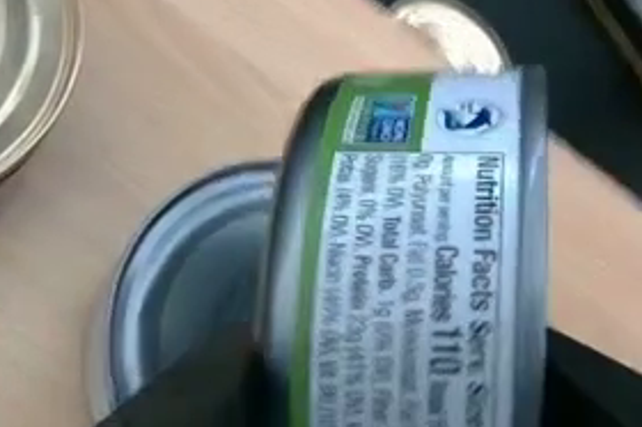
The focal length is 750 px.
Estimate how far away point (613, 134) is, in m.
0.509
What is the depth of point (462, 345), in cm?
8.3
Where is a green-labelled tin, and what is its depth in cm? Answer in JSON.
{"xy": [404, 258], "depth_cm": 8.7}
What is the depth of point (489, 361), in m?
0.083
